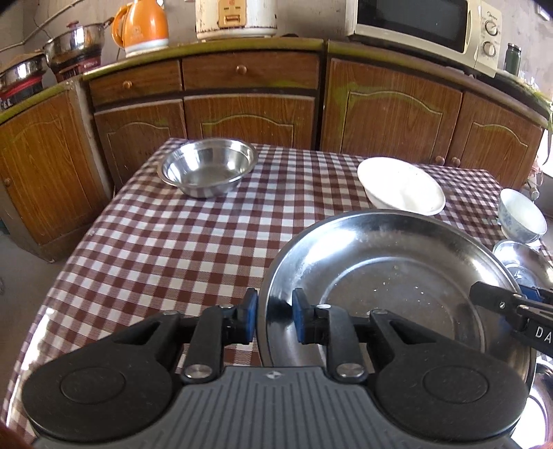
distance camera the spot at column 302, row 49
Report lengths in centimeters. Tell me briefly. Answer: 51.4 cm, roughly.
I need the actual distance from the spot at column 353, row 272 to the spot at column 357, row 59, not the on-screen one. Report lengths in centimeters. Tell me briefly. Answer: About 56.3 cm.
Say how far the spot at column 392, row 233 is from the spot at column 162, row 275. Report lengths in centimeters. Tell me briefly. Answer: Roughly 26.1 cm in a straight line.
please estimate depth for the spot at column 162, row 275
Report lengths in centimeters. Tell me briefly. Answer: Somewhere near 29.4 cm.
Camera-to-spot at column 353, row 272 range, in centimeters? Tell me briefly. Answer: Somewhere near 19.7 cm.
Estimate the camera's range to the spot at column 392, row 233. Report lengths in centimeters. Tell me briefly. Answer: Approximately 20.9 cm.
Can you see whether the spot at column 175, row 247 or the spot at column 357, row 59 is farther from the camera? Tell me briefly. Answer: Farther: the spot at column 357, row 59
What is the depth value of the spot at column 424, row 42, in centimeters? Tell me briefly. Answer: 46.7 cm from the camera.
